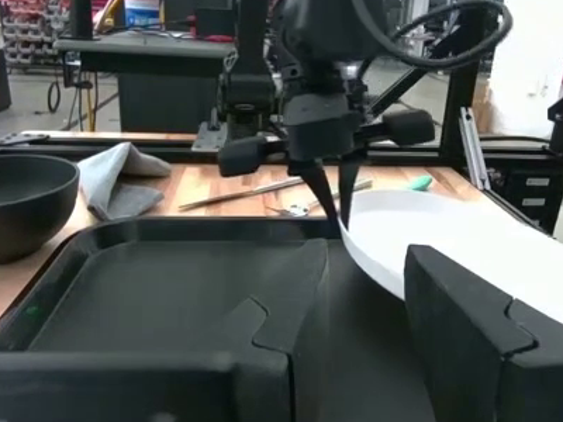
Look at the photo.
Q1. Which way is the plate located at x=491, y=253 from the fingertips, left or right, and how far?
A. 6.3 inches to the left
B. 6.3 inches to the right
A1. B

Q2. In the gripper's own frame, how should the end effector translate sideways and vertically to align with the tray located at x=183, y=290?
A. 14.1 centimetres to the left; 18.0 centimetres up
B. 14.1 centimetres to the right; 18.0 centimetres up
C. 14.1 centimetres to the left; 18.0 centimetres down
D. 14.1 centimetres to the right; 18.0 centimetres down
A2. C

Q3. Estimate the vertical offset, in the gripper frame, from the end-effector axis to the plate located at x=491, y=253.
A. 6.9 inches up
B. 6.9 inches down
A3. B

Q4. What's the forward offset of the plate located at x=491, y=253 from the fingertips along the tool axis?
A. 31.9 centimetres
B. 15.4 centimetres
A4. A

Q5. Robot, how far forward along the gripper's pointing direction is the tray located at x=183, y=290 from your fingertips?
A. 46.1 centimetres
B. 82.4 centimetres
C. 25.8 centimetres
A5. C

